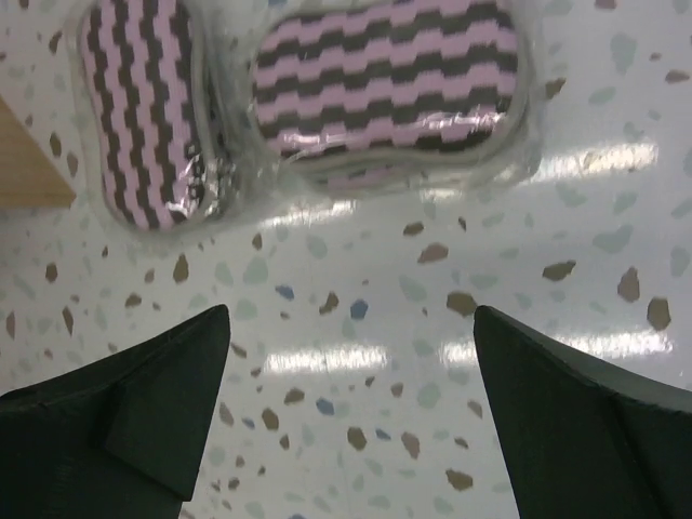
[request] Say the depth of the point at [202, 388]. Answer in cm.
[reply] Roughly 12.2 centimetres
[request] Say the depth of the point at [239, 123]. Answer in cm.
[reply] Roughly 30.3 centimetres
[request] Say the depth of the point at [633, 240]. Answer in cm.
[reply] Roughly 24.5 centimetres
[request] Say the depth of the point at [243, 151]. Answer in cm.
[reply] Roughly 30.5 centimetres
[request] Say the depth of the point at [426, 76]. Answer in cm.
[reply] Roughly 20.9 centimetres
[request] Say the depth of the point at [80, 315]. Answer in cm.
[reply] Roughly 37.4 centimetres
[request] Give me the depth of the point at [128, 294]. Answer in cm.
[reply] Roughly 35.5 centimetres
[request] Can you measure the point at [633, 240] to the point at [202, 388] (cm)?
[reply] Roughly 24.5 centimetres
